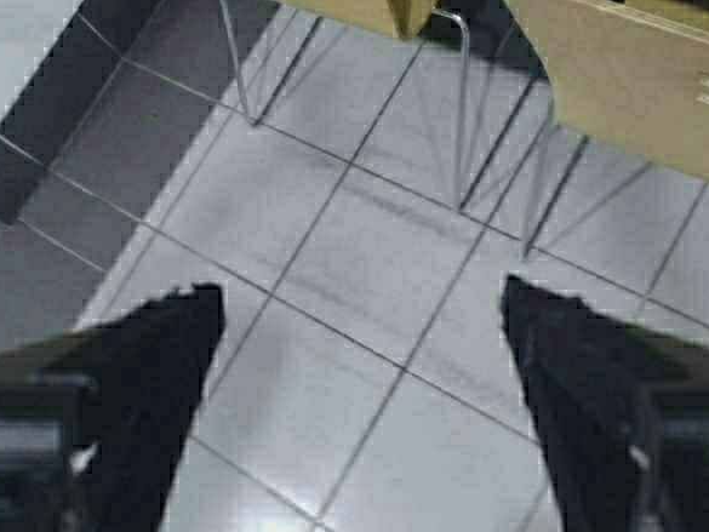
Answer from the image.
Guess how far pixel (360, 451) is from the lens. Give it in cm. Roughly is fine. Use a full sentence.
Looking through the camera, pixel (360, 451) is about 131 centimeters away.

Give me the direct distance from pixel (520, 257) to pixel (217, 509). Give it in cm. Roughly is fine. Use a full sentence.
Pixel (520, 257) and pixel (217, 509) sit about 67 centimeters from each other.

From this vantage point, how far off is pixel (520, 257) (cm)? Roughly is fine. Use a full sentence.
Along the camera's viewing axis, pixel (520, 257) is 133 centimeters out.

